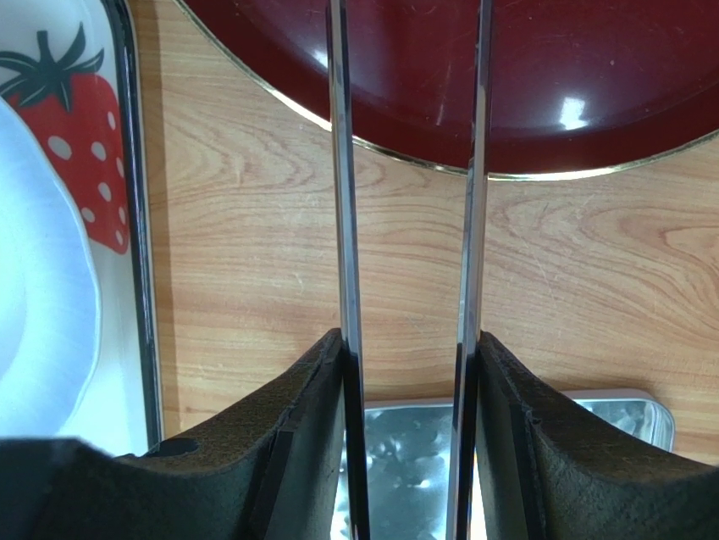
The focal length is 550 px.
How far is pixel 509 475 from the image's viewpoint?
0.287ft

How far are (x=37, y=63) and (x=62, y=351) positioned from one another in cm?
11.0

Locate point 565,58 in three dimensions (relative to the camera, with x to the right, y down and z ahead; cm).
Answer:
(7.9, -8.1, 20.3)

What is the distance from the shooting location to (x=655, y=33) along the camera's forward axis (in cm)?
19.7

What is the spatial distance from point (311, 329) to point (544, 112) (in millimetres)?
140

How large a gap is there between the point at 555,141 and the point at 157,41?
0.158m

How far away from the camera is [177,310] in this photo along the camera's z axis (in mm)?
263

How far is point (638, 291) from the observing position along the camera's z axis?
0.241 metres

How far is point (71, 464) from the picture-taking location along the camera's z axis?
0.035m

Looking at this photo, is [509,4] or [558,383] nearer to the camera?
[509,4]

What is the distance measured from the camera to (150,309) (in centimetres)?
24.6

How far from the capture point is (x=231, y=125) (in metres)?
0.228

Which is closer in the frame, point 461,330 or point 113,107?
point 113,107

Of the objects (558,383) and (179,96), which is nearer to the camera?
(179,96)

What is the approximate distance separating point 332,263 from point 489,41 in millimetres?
112

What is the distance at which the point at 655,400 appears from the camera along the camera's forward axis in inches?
10.09

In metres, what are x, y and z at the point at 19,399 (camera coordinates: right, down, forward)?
(-0.139, 0.053, 0.238)
